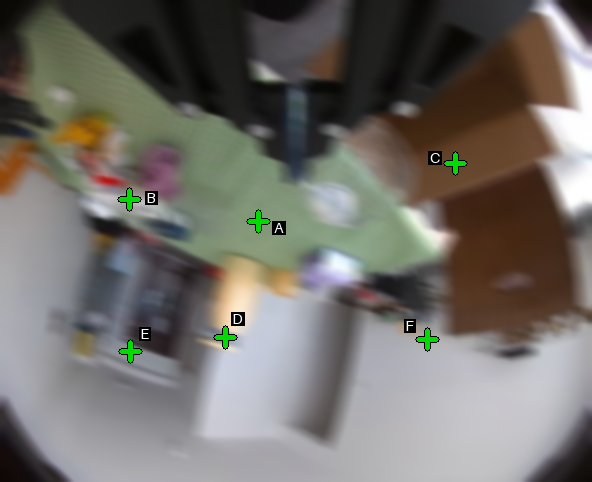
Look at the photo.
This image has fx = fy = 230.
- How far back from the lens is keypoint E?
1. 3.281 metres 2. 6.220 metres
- 1. 3.281 metres
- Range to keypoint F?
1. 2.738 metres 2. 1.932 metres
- 2. 1.932 metres
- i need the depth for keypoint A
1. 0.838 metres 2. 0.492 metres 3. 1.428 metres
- 2. 0.492 metres
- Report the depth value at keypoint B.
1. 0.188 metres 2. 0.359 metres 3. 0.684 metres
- 2. 0.359 metres
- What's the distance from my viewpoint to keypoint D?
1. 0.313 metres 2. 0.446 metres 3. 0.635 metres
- 3. 0.635 metres
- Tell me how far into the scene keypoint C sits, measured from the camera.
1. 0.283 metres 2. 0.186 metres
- 1. 0.283 metres
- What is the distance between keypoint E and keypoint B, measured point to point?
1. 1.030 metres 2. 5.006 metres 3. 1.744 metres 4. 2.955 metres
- 2. 5.006 metres
